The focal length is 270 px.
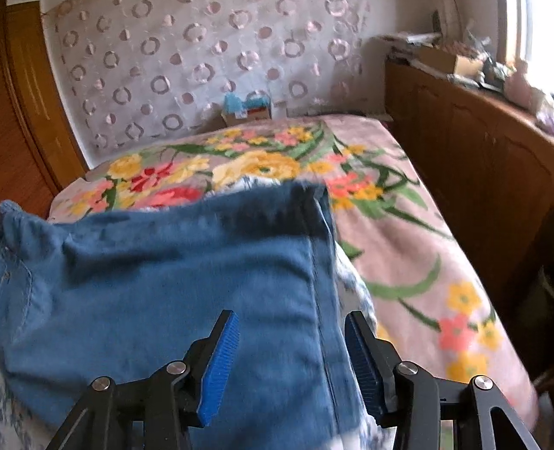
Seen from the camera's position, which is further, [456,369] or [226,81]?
[226,81]

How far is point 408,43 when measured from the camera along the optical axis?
4.172 feet

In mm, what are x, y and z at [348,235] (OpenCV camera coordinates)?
(170, 23, 619)

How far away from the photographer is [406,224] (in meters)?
0.610

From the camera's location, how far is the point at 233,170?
2.952ft

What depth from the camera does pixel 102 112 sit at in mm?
1664

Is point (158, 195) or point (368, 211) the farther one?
point (158, 195)

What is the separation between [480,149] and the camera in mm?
905

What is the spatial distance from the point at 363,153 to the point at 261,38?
1268 mm

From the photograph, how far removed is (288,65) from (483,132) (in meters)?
1.330

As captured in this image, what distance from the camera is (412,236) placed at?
1.901ft

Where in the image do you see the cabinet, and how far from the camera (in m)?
(488, 165), 0.869 m

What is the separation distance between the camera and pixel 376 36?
1465mm

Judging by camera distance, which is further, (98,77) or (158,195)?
(98,77)

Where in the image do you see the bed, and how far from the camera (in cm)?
[415, 251], 54.9 cm

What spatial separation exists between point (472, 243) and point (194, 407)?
1381 mm

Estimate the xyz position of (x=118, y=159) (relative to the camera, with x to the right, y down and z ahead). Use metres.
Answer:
(-0.831, -0.361, 1.199)

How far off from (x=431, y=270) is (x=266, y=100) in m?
1.631

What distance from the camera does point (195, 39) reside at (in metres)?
1.458
